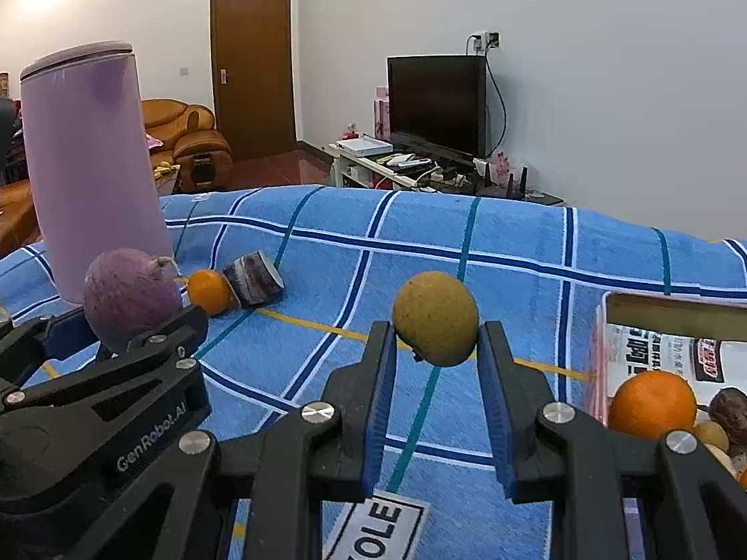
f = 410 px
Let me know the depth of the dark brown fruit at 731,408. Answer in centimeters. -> approximately 15.6 cm
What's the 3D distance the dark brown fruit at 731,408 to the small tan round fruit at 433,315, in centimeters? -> approximately 17.4 cm
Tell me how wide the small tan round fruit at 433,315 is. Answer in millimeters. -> approximately 28 mm
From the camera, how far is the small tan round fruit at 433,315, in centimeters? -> approximately 11.5 cm
